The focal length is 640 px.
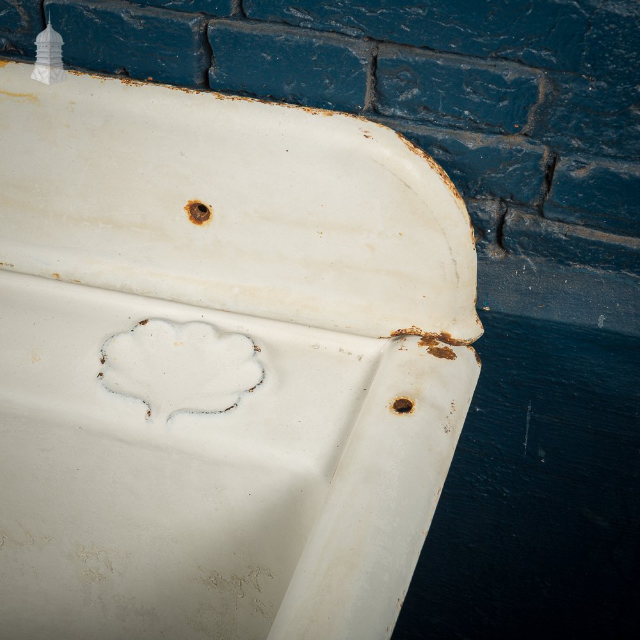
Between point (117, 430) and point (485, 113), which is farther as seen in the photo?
point (485, 113)

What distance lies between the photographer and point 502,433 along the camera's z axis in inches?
35.1

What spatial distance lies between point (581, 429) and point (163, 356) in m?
0.56

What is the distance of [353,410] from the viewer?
601 mm

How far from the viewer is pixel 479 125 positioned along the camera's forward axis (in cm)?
74

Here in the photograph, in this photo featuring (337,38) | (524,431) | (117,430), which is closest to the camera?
(117,430)

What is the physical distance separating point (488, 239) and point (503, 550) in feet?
1.55

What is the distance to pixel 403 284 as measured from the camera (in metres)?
0.68

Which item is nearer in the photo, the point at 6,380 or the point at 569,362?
the point at 6,380

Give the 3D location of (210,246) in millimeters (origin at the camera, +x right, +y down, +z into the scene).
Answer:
(-120, -81, 706)

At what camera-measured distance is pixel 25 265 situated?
28.9 inches

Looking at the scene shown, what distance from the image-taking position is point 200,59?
746 millimetres

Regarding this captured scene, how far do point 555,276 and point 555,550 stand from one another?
414 millimetres

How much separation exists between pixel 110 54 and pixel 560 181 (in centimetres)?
55

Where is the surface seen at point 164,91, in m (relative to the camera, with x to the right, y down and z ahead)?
(-0.15, -0.23, 0.64)

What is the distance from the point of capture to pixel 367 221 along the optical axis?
25.8 inches

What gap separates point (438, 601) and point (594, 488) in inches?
12.8

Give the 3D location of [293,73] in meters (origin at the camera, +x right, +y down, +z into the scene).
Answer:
(-0.03, -0.28, 0.73)

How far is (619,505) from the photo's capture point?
0.90m

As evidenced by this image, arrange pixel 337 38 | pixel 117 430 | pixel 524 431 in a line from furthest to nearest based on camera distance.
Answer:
pixel 524 431 > pixel 337 38 > pixel 117 430

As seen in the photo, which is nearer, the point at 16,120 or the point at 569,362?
the point at 16,120

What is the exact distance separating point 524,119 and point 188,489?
0.54m

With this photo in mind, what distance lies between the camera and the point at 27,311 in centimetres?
69
